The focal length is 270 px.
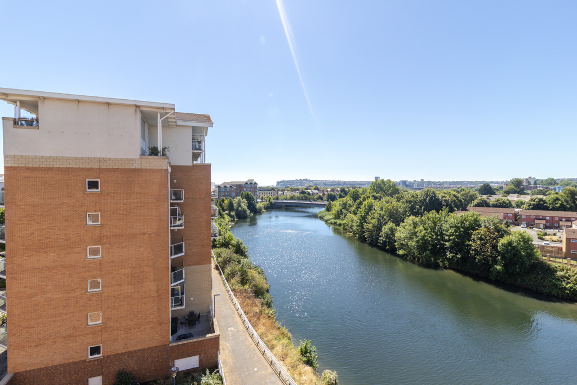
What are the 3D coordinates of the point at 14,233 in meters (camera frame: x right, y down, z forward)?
(-9.54, 1.43, 9.34)

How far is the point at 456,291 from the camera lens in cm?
2505

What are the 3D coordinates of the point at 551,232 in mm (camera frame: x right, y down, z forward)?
(43757, 6660, 44594)

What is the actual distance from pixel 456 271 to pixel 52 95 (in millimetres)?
36299

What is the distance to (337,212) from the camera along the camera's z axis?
221ft

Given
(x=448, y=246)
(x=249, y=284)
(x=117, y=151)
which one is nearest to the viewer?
(x=117, y=151)

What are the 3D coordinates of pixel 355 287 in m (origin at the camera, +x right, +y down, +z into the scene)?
(6.45, 9.14, 25.86)

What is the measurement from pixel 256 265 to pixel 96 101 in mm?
24277

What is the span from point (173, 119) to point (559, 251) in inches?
1531

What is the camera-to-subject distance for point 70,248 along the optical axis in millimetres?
9922

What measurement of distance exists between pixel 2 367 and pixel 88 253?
258 inches

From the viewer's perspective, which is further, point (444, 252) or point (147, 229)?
point (444, 252)

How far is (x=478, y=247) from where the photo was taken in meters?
28.2

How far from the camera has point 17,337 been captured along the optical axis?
31.0 ft

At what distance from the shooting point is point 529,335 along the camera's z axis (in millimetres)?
18094

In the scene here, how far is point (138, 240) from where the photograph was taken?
10.8 metres

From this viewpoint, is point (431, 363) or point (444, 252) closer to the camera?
point (431, 363)

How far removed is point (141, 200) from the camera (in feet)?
35.4

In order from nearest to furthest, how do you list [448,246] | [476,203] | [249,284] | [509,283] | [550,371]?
[550,371]
[249,284]
[509,283]
[448,246]
[476,203]

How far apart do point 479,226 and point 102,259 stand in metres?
34.6

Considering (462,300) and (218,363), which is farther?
(462,300)

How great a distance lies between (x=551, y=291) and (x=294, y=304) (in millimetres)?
22358

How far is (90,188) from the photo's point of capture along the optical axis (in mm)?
10188
